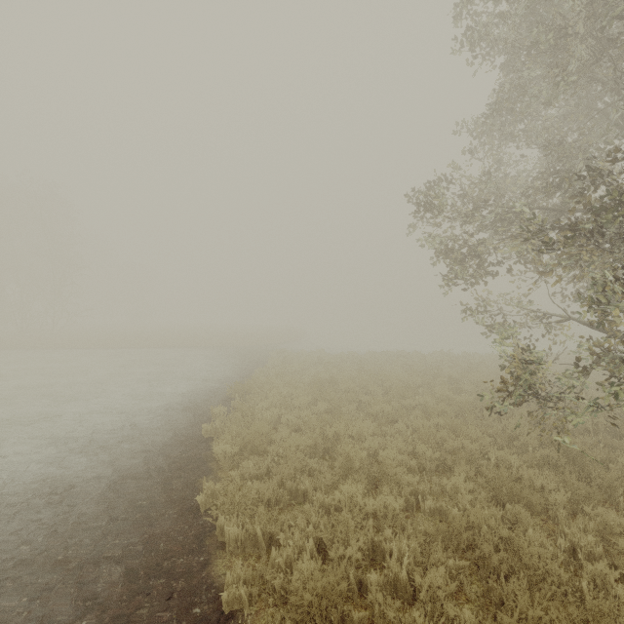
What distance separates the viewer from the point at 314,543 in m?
4.07

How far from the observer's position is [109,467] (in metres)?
6.41

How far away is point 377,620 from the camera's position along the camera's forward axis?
3.11 metres

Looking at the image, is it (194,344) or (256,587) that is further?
(194,344)

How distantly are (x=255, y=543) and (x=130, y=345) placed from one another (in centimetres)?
2679

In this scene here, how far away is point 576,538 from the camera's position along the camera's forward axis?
406 centimetres

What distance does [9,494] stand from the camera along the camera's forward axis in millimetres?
5469

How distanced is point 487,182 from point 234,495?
1061cm

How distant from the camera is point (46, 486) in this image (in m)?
5.73

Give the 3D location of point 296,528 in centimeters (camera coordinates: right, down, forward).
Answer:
(-19, 271, 390)

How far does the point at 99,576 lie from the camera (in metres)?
3.78

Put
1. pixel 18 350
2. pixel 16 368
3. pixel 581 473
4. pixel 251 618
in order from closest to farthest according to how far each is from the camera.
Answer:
1. pixel 251 618
2. pixel 581 473
3. pixel 16 368
4. pixel 18 350

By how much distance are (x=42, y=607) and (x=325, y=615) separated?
10.1 ft

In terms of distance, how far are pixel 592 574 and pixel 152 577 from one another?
5.08 m

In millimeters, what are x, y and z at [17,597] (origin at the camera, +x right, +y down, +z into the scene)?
(-3314, 3205, 3506)

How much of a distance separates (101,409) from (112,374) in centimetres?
658

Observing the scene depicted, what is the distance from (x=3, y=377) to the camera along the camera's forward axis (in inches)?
596

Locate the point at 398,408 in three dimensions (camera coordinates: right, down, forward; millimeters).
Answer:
(2712, 3018, 9805)

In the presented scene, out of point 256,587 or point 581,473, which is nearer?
point 256,587

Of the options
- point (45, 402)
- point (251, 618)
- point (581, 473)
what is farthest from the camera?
point (45, 402)

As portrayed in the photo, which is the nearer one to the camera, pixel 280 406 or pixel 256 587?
pixel 256 587

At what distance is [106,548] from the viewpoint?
13.9ft

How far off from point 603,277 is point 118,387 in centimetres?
1591
